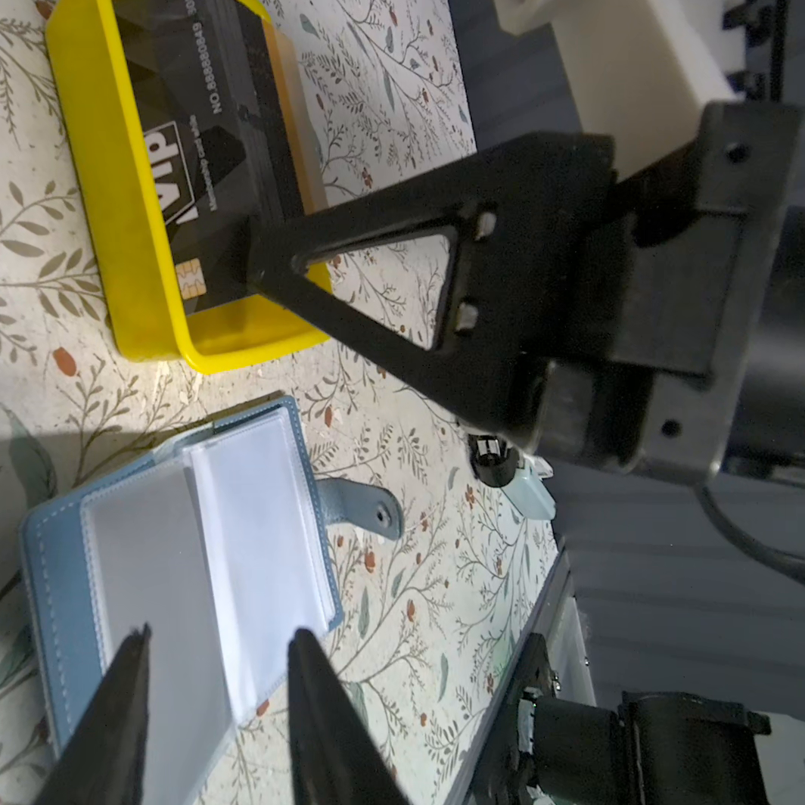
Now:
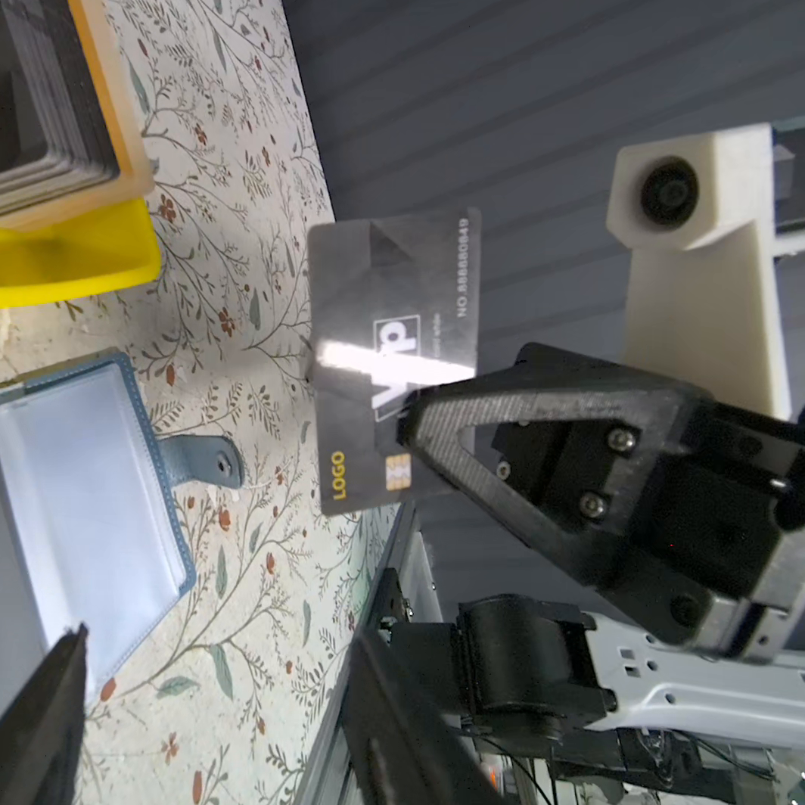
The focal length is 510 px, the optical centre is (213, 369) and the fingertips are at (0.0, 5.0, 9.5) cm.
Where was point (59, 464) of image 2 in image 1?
[238, 499]
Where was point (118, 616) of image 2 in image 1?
[276, 642]
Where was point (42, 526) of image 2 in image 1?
[223, 554]
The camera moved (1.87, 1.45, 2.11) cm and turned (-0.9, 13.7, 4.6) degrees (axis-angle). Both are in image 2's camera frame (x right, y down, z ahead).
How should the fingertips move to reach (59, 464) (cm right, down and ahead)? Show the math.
Match in image 1: (238, 499)
Lens distortion: small
Without the rotation = (238, 499) rotated by (0.9, -13.7, -4.6) degrees = (125, 495)
Disparity in x = 125 - 59 = 66 px
Pixels from centre = 125 - 213 = -88 px
Depth = (focal length * move right - pixels from centre * move ahead) / disparity = (510 * 1.87 - (-88) * 2.11) / 66 = (953.7 - (-185.68)) / 66 = 1139.38 / 66 = 17.3 cm
Right of the camera: about -5.2 cm
Down from the camera: about 3.0 cm
From the fingertips = (right, down, depth) - fingertips = (-5.2, 3.0, 17.3) - (0.0, 5.0, 9.5) = (-5.2, -2.0, 7.8) cm
If I closed now, would that point be between the fingertips? no
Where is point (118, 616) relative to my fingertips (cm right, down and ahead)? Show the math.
Match in image 1: (276, 642)
Lens distortion: small
Without the rotation = (276, 642) rotated by (0.9, -13.7, -4.6) degrees = (175, 629)
Disparity in x = 175 - 118 = 57 px
Pixels from centre = 175 - 213 = -38 px
Depth = (focal length * move right - pixels from centre * move ahead) / disparity = (510 * 1.87 - (-38) * 2.11) / 57 = (953.7 - (-80.18)) / 57 = 1033.88 / 57 = 18.1 cm
Right of the camera: about -3.4 cm
Down from the camera: about 8.2 cm
From the fingertips = (right, down, depth) - fingertips = (-3.4, 8.2, 18.1) - (0.0, 5.0, 9.5) = (-3.4, 3.2, 8.6) cm
If I closed now, would that point be between the fingertips? no
